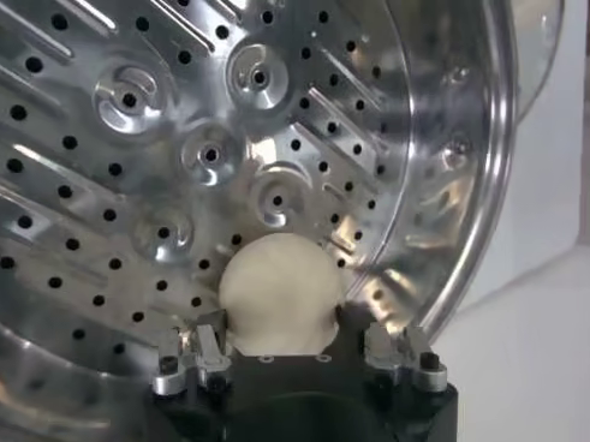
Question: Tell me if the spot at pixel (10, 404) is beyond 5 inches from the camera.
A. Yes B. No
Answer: A. Yes

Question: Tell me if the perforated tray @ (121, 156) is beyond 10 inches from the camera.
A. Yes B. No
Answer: B. No

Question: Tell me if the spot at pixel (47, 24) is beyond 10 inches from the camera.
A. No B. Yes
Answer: A. No

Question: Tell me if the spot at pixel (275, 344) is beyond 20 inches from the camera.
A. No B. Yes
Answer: A. No

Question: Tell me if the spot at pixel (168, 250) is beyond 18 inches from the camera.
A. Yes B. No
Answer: B. No

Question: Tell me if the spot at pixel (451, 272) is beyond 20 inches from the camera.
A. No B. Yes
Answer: A. No

